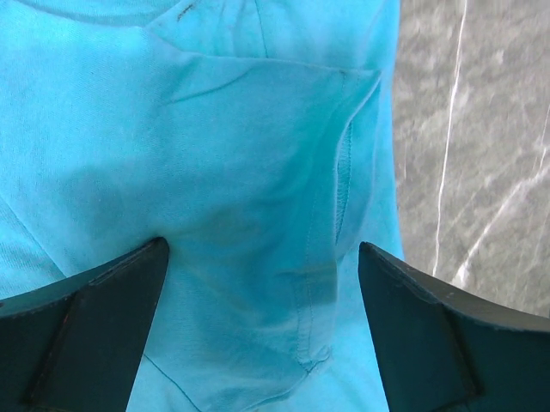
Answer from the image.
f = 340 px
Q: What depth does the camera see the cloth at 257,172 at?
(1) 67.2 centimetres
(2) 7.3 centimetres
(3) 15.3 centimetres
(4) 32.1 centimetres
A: 3
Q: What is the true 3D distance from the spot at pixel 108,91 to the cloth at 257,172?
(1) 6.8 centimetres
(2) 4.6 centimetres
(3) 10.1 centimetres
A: 1
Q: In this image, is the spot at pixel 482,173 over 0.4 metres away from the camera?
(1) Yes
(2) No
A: 2
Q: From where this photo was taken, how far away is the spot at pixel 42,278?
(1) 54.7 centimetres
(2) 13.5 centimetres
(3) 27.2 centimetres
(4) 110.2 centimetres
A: 2
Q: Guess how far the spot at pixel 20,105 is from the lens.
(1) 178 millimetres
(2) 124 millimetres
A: 2
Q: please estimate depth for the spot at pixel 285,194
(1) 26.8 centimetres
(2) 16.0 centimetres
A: 2
